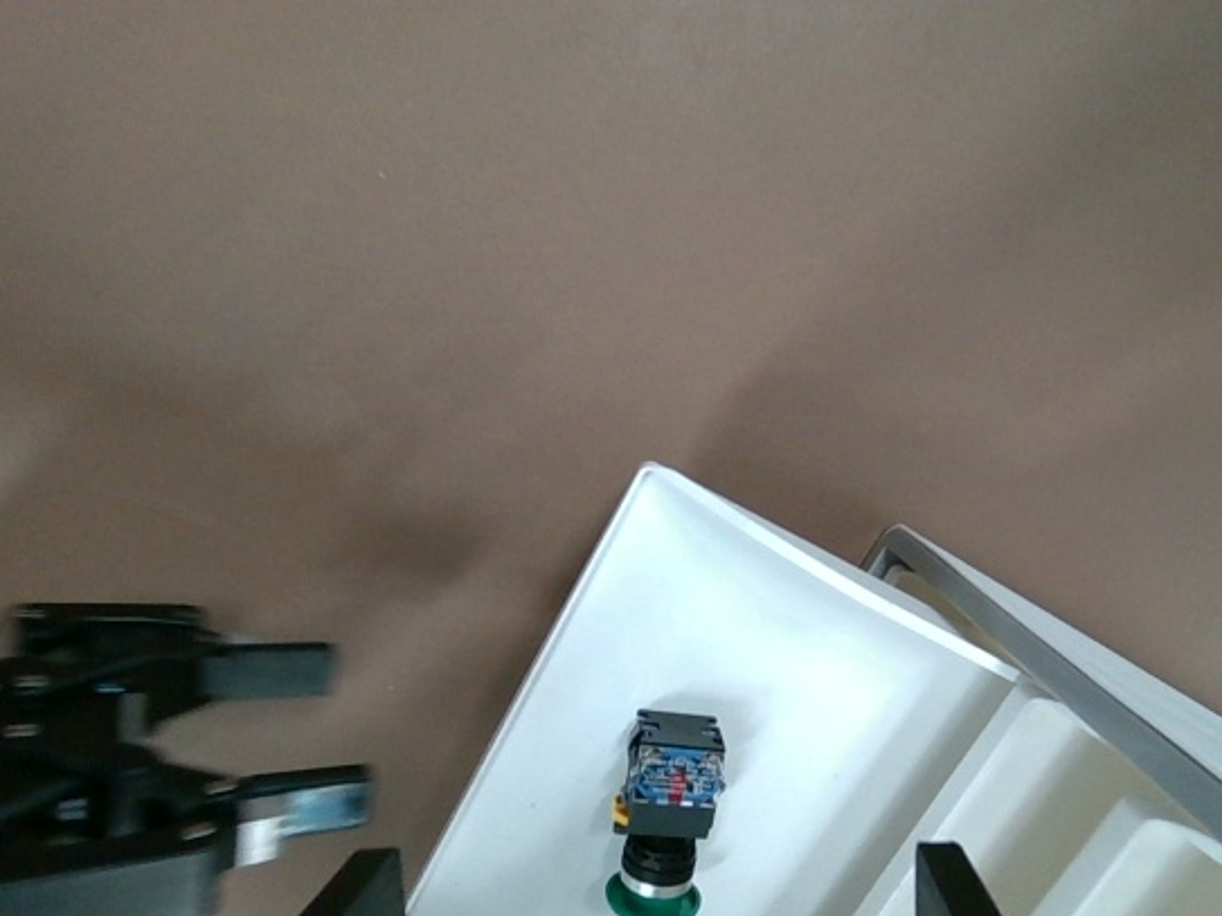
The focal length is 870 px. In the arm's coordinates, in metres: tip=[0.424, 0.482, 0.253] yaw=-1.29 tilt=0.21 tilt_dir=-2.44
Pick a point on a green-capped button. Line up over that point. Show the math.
Green-capped button: at (665, 824)
Where the gripper would land: (642, 566)
Error right in the picture ≈ 0.004 m
Error up in the picture ≈ -0.094 m
Picture right, in the arm's axes = (cos(yaw), sin(yaw)) = (cos(-1.29), sin(-1.29)) = (0.277, -0.961)
Picture up, in the arm's axes = (-sin(yaw), cos(yaw)) = (0.961, 0.277)
Move = error right × picture right + error up × picture up = 0.004 × (0.277, -0.961) + (-0.094) × (0.961, 0.277) = (-0.089, -0.030) m
New position = tip + move = (0.424, 0.482) + (-0.089, -0.030) = (0.335, 0.452) m
Length of the move = √((-0.089)² + (-0.030)²) = 0.094 m
Lined up to begin with (within 0.02 m)? 0.094 ≥ 0.02, so no
